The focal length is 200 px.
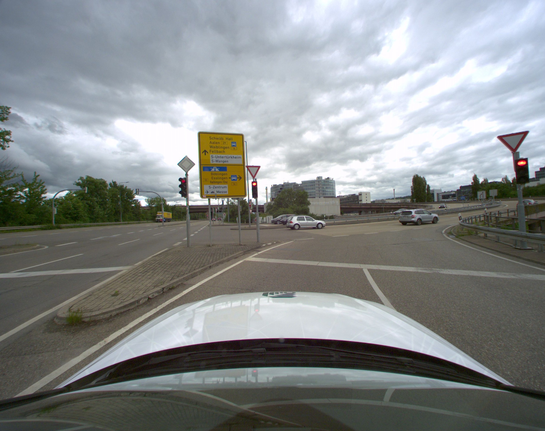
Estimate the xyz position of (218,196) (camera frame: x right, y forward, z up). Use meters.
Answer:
(-2.89, 10.12, 0.88)

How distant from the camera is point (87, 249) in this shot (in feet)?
33.4

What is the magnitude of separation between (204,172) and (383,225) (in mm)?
20601

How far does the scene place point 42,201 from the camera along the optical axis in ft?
102

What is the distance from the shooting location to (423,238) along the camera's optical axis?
11607mm

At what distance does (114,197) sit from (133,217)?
1428 cm

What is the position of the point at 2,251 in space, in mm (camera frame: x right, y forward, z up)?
(-12210, 9102, -1641)

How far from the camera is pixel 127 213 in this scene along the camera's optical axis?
195 ft

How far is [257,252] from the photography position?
8.30 metres

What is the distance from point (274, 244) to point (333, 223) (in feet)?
61.4

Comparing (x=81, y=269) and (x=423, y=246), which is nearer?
(x=81, y=269)

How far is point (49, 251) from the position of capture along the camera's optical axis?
9.62m

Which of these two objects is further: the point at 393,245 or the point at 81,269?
the point at 393,245

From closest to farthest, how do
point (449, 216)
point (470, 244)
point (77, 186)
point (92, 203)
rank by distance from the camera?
1. point (470, 244)
2. point (449, 216)
3. point (77, 186)
4. point (92, 203)

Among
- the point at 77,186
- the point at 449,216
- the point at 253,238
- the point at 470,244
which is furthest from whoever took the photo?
the point at 77,186

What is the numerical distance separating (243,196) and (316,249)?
4506 millimetres

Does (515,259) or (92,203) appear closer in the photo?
(515,259)

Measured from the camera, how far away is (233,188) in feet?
33.8

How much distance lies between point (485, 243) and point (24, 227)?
44.5 metres

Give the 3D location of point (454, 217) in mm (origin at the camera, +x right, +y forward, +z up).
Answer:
(25061, 28757, -404)

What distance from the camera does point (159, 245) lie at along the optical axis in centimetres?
1155

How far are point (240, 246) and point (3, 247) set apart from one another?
12.2m

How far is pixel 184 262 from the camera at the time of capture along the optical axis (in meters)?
6.14
